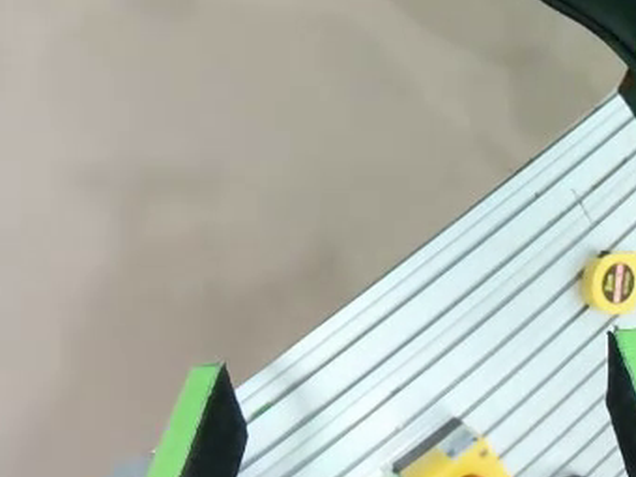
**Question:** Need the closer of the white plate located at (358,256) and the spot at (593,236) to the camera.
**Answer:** Not visible.

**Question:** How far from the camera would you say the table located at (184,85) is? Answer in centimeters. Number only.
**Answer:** 38.8

